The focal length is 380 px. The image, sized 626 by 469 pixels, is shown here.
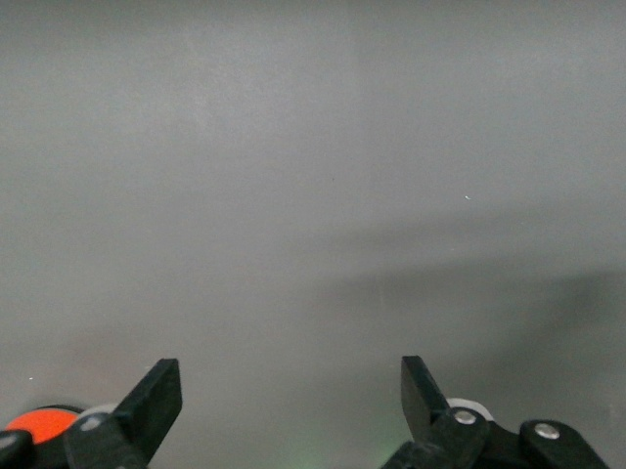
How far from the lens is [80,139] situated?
0.51m

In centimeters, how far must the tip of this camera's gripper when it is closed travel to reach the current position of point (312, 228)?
38.2

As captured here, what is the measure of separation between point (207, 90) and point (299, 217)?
20.7 cm

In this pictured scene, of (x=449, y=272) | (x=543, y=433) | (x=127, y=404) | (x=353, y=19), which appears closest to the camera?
(x=543, y=433)

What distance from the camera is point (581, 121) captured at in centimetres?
50.7

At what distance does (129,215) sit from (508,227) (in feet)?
1.77

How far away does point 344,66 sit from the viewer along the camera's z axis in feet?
1.60

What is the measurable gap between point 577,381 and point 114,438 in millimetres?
707

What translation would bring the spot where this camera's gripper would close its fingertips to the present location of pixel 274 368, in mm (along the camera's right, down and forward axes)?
(-55, 141, 426)

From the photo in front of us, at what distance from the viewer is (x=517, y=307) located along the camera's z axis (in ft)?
1.87

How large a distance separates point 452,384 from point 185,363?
1.383ft

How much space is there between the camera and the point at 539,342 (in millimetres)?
583

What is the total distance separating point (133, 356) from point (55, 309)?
134mm

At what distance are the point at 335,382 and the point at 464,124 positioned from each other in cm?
42.5

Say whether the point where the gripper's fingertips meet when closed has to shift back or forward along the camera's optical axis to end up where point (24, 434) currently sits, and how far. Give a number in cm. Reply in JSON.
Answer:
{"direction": "back", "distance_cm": 5.1}

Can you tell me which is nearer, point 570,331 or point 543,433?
point 543,433

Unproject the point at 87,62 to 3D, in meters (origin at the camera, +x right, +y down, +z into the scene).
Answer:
(-0.295, -0.228, 0.485)

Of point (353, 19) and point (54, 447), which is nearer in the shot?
point (54, 447)

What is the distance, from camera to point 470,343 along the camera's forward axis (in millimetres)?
582

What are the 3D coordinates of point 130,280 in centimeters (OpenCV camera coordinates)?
(-27.3, 6.2, 55.5)

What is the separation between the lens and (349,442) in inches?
24.50

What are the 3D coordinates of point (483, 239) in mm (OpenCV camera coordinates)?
(242, 2, 545)

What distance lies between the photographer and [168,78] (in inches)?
19.31

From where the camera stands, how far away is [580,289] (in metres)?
0.56

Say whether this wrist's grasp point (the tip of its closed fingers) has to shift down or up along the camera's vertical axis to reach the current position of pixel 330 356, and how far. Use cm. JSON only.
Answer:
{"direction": "down", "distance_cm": 11.9}

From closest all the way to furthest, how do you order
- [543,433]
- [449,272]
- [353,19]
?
[543,433]
[353,19]
[449,272]
